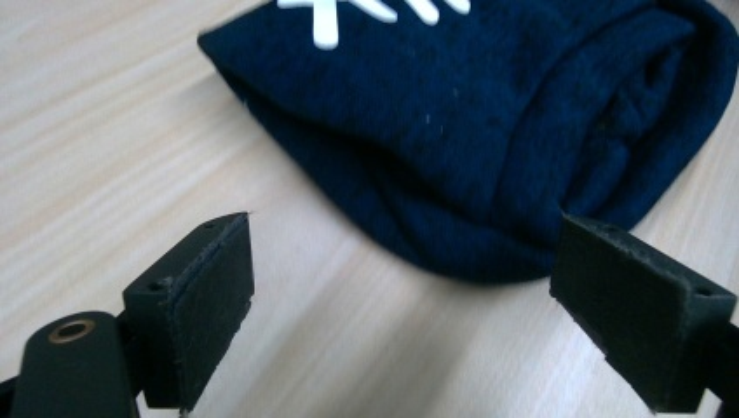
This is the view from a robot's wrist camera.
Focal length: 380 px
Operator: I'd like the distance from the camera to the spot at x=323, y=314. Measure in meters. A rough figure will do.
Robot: 0.13 m
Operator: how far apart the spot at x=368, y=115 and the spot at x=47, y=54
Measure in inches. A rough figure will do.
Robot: 7 in
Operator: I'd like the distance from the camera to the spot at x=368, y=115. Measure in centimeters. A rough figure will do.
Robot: 13 cm
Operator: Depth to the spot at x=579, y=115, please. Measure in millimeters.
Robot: 149 mm
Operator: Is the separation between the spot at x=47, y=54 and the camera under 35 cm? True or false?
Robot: true
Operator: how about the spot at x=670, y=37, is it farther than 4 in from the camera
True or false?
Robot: true
